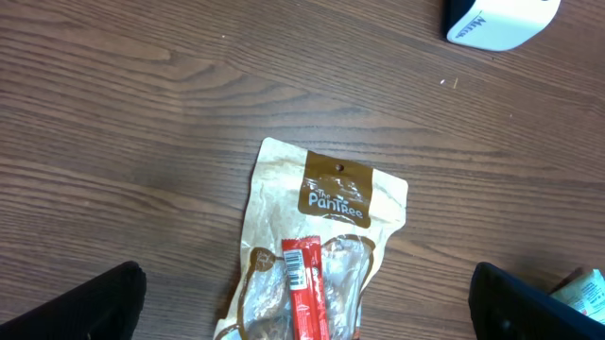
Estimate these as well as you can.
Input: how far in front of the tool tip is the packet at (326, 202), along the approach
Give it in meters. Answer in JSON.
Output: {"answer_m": 0.170}
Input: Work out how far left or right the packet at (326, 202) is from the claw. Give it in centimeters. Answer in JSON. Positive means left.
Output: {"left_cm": -2.1}
